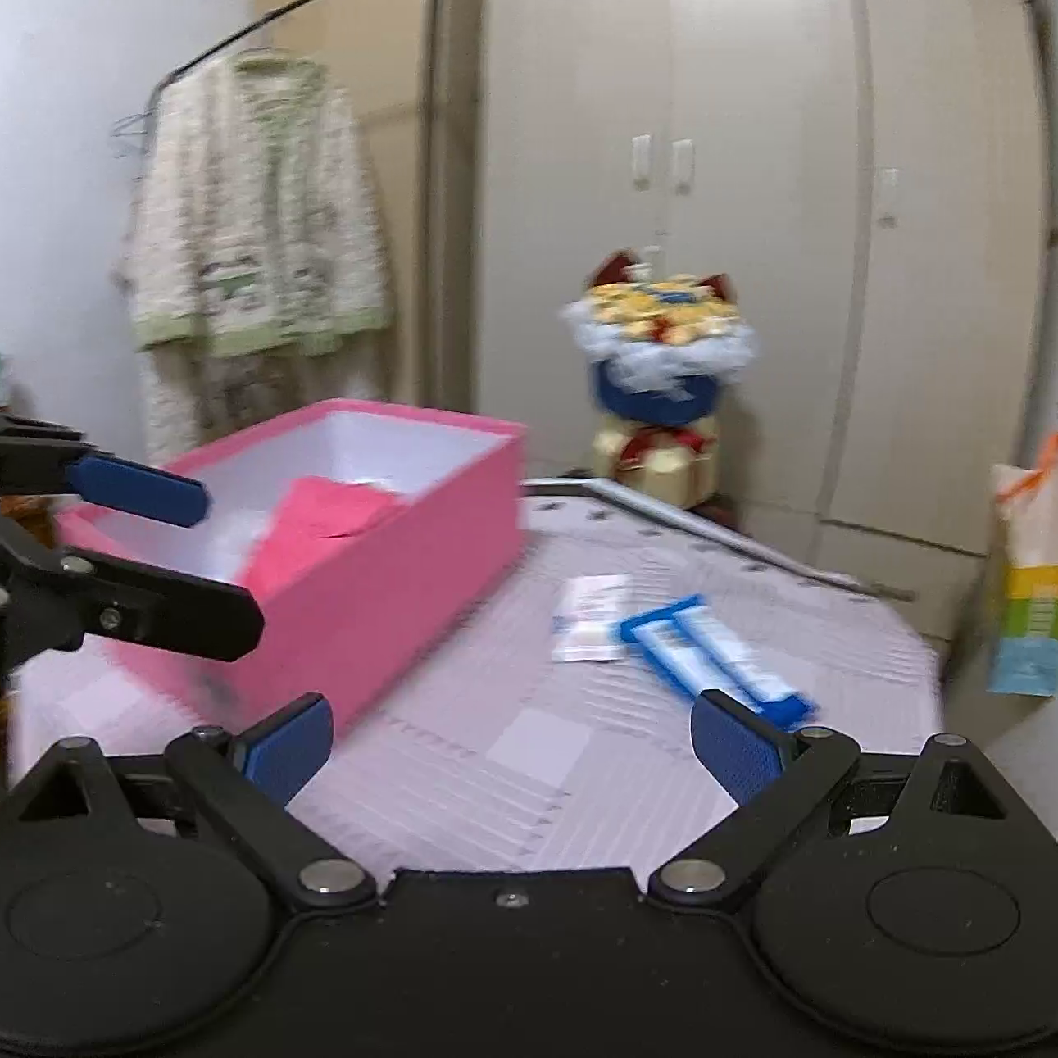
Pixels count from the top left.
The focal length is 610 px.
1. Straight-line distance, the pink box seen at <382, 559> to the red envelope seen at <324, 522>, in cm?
about 8.2 centimetres
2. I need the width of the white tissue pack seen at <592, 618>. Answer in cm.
about 4.4 centimetres
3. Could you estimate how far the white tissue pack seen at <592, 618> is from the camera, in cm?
about 41.1 centimetres
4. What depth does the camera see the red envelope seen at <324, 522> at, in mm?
about 387 millimetres
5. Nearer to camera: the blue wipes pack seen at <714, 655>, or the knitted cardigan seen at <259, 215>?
the blue wipes pack
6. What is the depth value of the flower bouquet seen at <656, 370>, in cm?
about 77.0 centimetres
